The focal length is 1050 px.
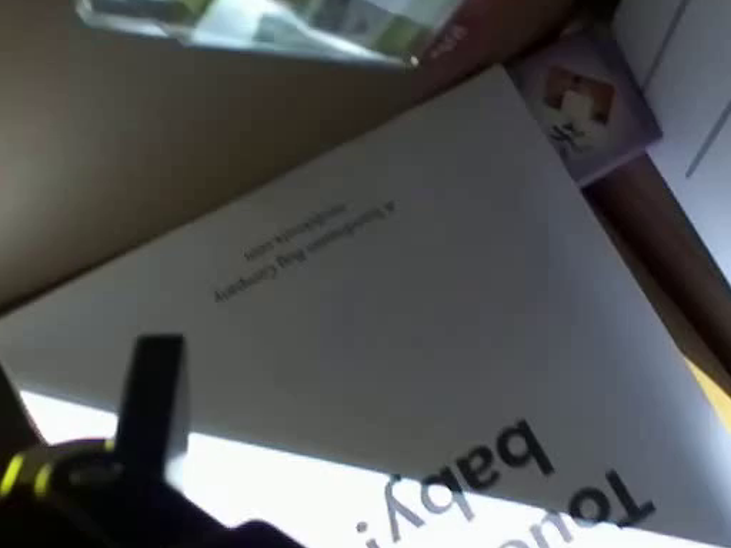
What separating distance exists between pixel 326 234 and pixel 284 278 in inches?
0.95

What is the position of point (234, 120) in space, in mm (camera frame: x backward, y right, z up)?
(-344, -44, 51)

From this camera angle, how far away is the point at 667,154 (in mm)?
470

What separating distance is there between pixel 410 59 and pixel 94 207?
113 mm

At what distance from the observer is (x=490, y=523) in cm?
38.8

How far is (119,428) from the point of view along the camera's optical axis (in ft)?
0.42

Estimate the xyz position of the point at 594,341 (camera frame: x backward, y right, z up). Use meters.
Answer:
(-0.417, 0.089, -0.026)

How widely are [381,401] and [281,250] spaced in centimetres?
6.8

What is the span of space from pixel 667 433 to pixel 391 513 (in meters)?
0.12

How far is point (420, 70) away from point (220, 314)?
120 millimetres

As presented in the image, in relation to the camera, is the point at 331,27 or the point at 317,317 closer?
the point at 331,27

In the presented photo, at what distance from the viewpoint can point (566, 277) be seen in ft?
1.38

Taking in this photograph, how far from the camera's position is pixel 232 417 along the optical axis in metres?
0.37

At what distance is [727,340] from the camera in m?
0.46

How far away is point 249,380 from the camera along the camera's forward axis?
1.243 feet

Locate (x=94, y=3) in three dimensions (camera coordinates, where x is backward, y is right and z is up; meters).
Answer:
(-0.244, -0.064, 0.064)

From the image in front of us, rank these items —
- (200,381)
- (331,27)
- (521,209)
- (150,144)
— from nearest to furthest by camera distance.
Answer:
(331,27) < (150,144) < (200,381) < (521,209)

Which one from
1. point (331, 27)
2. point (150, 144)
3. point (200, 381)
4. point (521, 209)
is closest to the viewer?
point (331, 27)

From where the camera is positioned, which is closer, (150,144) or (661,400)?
(150,144)

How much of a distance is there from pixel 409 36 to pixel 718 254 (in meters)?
0.21

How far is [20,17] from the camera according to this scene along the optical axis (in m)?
0.25

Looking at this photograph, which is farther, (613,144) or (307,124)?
(613,144)

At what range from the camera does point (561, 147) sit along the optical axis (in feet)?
1.50
